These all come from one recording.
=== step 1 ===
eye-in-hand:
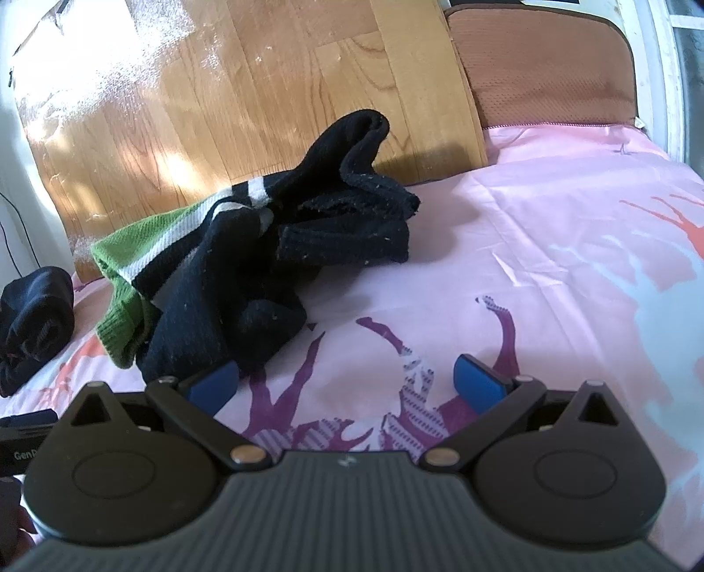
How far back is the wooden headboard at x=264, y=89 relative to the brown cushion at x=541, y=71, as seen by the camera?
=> That's about 13.0 cm.
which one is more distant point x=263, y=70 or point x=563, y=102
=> Point x=263, y=70, it's more distant.
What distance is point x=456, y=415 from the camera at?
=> 13.2 cm from the camera.
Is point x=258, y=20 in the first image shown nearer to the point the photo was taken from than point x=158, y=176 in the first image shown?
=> yes
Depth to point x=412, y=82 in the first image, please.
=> 35.0 cm from the camera.
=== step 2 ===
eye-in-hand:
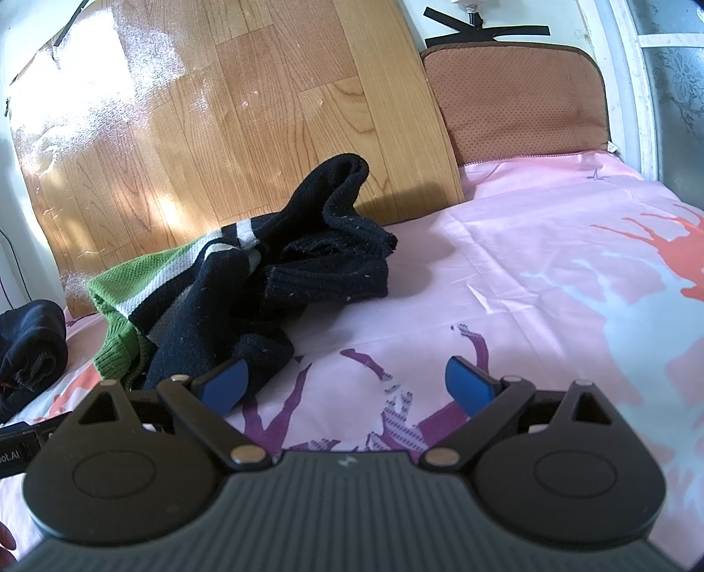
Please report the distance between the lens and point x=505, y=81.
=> Approximately 32.6 cm.
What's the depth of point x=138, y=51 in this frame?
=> Depth: 37.9 cm.
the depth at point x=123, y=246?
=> I'd say 50.4 cm.
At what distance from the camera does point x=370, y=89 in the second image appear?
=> Its depth is about 38.3 cm.
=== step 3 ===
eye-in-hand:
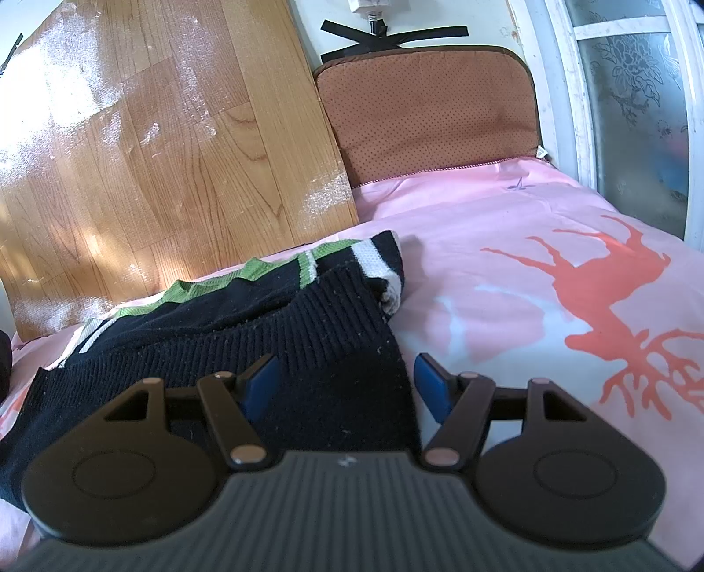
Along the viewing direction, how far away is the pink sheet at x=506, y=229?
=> Roughly 28.7 cm from the viewpoint.
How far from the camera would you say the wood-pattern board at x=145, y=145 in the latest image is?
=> Roughly 39.8 cm from the viewpoint.
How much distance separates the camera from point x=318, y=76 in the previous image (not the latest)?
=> Point x=318, y=76 in the previous image (not the latest) sits about 39.4 cm away.
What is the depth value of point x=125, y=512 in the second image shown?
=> Around 3.6 cm.
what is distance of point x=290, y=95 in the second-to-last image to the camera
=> 41.7 cm.
